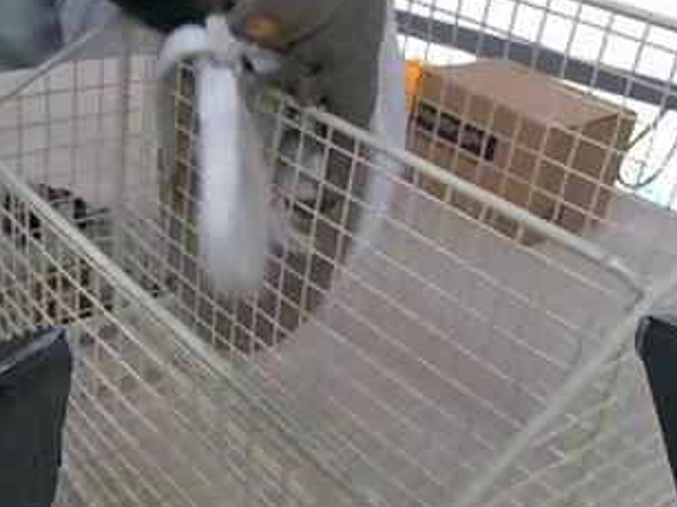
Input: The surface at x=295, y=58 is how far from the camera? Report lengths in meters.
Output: 0.244 meters
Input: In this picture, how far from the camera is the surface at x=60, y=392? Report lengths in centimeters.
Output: 9.9 centimeters
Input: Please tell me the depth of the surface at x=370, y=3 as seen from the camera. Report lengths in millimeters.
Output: 240 millimeters
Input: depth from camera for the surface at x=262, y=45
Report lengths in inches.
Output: 9.3 inches
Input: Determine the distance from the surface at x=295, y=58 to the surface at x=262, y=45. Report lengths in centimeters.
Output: 1.2 centimeters
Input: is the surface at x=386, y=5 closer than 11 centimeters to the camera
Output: no
